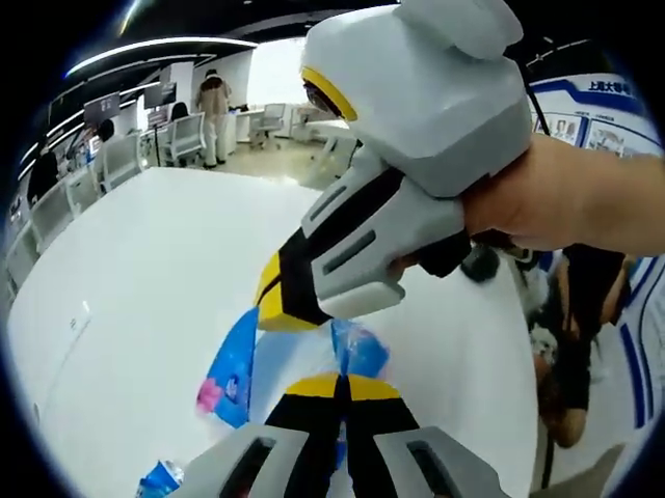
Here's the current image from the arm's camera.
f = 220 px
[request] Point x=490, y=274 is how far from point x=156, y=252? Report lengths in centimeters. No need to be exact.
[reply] Roughly 53 cm.
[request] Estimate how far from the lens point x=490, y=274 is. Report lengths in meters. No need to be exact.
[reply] Roughly 0.31 m.
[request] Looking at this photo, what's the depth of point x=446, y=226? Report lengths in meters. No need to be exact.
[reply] Roughly 0.07 m.
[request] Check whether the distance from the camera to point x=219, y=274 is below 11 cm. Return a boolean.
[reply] False
